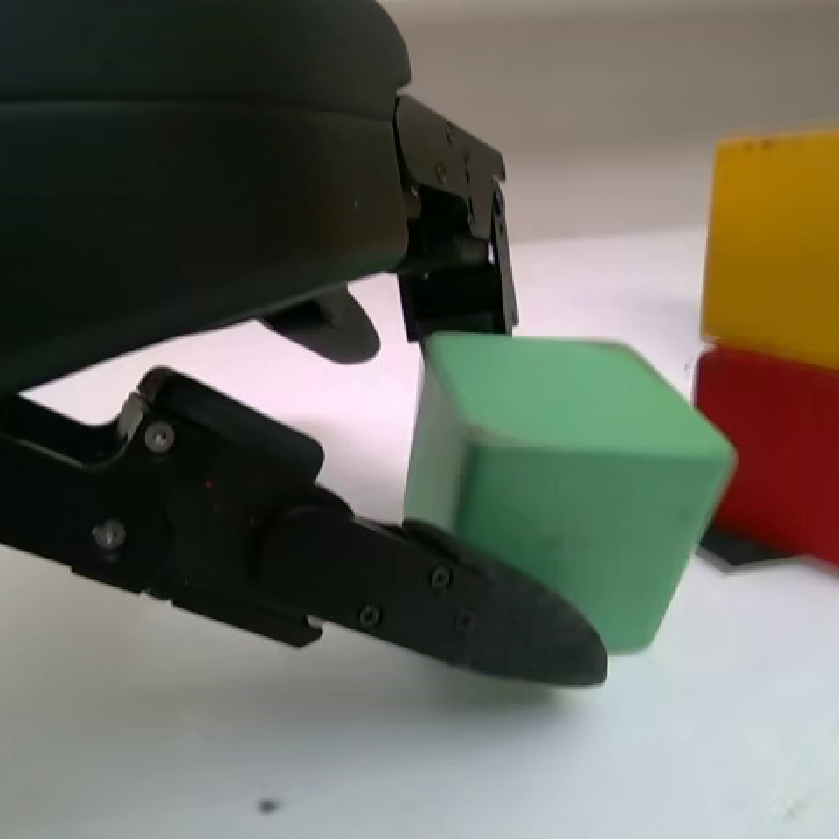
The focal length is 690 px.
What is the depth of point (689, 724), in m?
0.135
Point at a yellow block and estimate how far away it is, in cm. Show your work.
Location: (808, 228)
Edges: (804, 133), (804, 362)
Apparent span = 362 - 133 = 229 px
Real span ≈ 5.4 cm
Depth = focal length * real span / apparent span = 690 * 5.4 / 229 = 16.3 cm
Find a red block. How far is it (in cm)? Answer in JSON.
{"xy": [820, 436], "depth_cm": 16.9}
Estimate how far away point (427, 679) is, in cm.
15.1
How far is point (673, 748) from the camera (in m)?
0.130
